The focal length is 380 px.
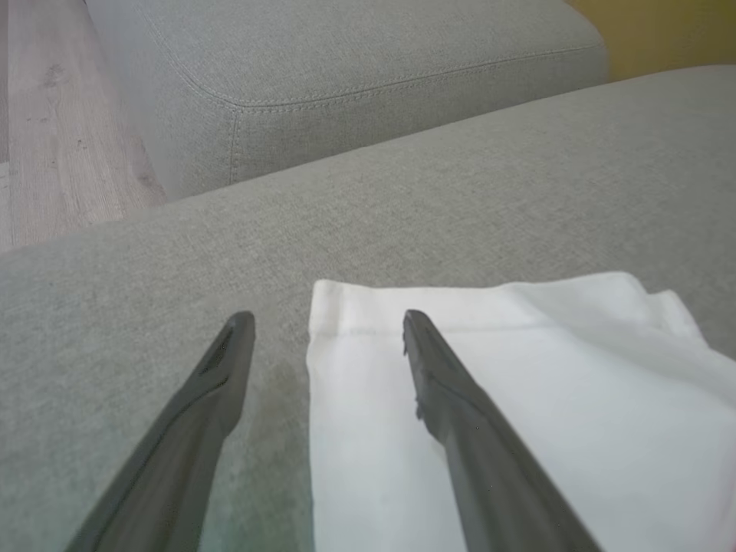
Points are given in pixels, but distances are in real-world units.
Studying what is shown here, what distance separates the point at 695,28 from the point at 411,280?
61.3 cm

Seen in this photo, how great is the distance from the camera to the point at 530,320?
0.14m

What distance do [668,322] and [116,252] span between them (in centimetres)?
21.5

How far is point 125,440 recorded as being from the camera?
9.7cm

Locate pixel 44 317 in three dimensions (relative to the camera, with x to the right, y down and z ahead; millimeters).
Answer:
(-117, 15, 121)

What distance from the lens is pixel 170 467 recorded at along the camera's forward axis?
0.188ft

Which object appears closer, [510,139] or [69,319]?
[69,319]

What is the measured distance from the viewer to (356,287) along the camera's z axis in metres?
0.14

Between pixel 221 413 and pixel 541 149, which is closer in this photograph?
pixel 221 413

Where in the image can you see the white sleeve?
[526, 369]

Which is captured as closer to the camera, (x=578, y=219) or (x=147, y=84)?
(x=578, y=219)

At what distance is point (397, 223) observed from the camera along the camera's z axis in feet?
0.56

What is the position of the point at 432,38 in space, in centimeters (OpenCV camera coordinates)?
(6.3, -23.7, 38.9)

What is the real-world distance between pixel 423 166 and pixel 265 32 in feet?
0.82

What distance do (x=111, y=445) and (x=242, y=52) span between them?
34.1 centimetres

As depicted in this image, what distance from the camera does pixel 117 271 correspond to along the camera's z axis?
0.14 m

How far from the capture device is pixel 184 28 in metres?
0.36

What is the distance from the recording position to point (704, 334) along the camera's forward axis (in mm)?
144
